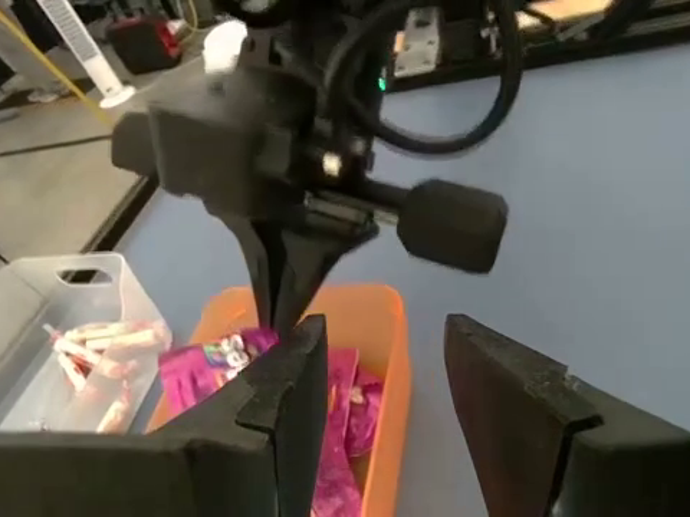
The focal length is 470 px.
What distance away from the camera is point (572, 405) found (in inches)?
2.51

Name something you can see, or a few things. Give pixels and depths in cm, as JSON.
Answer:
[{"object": "orange bin", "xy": [374, 376], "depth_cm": 29.4}]

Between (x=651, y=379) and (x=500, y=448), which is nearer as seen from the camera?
(x=500, y=448)

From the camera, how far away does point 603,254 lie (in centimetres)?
31.4

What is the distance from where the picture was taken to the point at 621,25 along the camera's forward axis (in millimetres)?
472

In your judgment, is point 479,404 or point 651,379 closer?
point 479,404

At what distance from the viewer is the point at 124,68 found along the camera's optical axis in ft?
13.386

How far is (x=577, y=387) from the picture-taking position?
0.229 ft

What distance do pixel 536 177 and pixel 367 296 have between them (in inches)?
8.19

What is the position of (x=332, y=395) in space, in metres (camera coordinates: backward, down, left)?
(-0.287, 0.085, 0.008)

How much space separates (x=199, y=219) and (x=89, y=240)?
4.93 inches

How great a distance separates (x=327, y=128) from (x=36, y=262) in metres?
0.322

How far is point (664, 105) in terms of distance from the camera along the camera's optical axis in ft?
1.323

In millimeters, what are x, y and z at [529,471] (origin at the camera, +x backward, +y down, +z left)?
(-68, 31, -27)

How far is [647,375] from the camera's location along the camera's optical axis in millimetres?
251

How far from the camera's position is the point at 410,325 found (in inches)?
12.62

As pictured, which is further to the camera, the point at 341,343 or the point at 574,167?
the point at 574,167

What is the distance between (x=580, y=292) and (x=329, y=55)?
0.221 meters
